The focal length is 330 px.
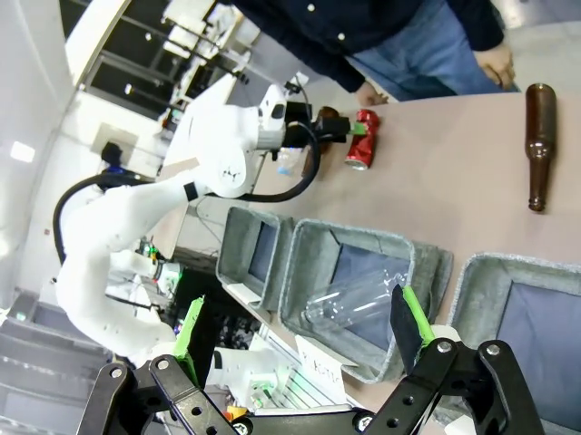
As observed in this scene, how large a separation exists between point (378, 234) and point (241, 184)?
0.277m

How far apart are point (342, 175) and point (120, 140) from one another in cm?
442.7

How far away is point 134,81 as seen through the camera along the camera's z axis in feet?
12.872

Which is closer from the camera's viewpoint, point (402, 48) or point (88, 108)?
point (402, 48)

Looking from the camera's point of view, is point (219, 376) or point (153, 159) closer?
point (219, 376)

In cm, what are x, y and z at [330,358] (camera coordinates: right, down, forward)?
(5.6, 20.9, 48.0)

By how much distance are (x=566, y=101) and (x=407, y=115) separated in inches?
12.99

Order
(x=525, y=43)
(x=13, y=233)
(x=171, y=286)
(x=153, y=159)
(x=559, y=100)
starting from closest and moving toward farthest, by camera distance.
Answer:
(x=559, y=100), (x=525, y=43), (x=171, y=286), (x=13, y=233), (x=153, y=159)

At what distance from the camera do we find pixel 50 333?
294.2 cm

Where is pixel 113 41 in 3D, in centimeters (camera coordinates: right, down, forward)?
(-249.4, -250.2, 354.9)

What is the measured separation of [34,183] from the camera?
3.524 meters

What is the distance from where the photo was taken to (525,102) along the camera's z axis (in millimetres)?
419

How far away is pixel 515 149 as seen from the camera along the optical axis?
1.386 feet

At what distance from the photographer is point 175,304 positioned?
1.702m

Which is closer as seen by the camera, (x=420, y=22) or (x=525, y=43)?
(x=420, y=22)

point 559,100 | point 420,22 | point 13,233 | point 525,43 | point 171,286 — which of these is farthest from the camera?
point 13,233

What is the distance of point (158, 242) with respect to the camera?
1812mm

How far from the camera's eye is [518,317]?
13.80 inches

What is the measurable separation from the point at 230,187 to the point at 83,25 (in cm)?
446.0

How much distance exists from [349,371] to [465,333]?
0.173 meters

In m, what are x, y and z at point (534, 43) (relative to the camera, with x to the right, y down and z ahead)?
(1.107, -0.832, 1.068)

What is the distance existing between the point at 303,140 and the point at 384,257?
0.293 metres

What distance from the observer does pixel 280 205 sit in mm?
922
